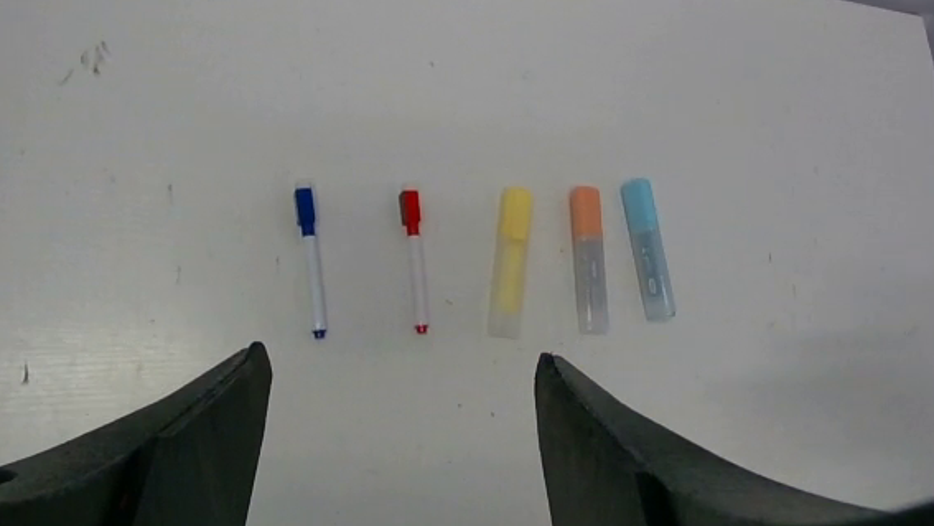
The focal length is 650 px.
### Under 50 centimetres from my fingertips to the white pen at (305, 190)?
Yes.

### Estimate depth: the red cap at (407, 198). Use centimetres. Tell me briefly.
It's roughly 47.6 centimetres from the lens.

